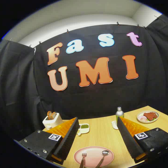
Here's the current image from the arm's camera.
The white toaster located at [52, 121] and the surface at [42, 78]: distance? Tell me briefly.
Roughly 68.6 centimeters.
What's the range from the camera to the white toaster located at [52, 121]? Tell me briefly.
The camera is 44.8 centimeters from the white toaster located at [52, 121].
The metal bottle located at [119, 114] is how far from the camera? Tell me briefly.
It's 42.2 centimeters away.
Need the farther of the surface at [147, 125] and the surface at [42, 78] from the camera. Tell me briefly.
The surface at [42, 78] is deeper.
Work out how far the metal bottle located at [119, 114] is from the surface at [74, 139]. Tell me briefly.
Around 37.4 centimeters, point to point.
